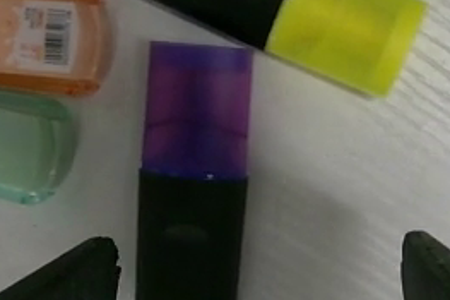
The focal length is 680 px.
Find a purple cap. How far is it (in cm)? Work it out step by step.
Pixel: (197, 112)
Endpoints: (194, 177), (200, 46)
Apparent size = √((200 - 194)² + (177 - 46)²) = 131 px
Physical size ≈ 3.2 cm
Distance = focal length × physical size / apparent size = 680 × 3.2 / 131 = 16.6 cm
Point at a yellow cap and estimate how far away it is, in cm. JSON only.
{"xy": [348, 23], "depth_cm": 15.7}
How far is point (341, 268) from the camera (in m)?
0.18
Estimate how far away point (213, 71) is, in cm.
16.3
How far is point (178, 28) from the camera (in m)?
0.17
